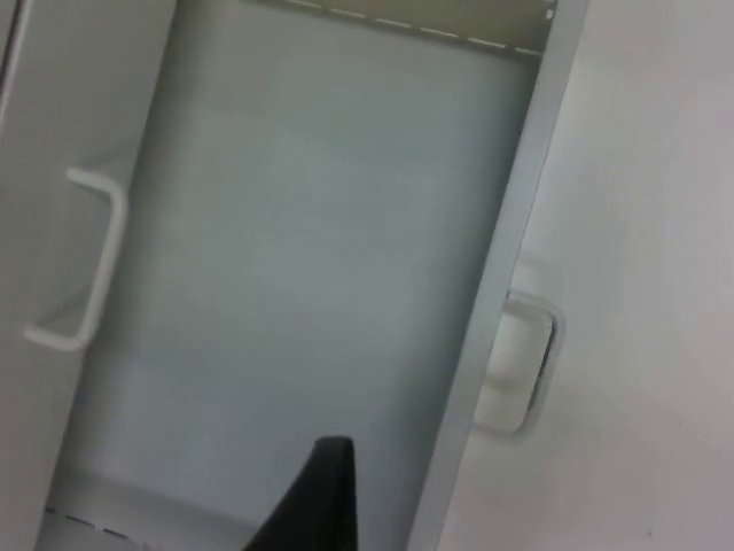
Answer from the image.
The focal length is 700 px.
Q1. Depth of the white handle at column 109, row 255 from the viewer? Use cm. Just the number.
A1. 29.5

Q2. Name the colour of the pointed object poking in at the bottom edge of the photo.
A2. Black.

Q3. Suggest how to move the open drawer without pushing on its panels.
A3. Grip the handle and pull gently.

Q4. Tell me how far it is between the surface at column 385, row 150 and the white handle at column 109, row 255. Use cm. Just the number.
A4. 15.8

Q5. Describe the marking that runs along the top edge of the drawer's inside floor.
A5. A dashed line of light slits.

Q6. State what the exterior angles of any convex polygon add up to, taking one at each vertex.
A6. They always add up to 360 degrees.

